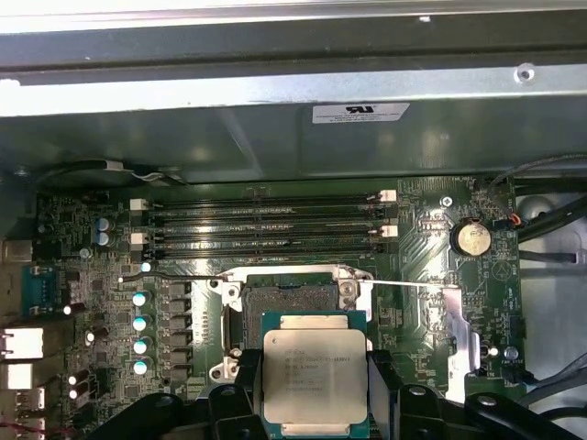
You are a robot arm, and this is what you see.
real distance the spot at (138, 181) to the spot at (312, 258) (centimetres) = 11.7
viewer distance to the coin battery at (472, 236) (centimetres) = 22.0
estimated depth of the spot at (174, 306) (centimetres) = 22.1
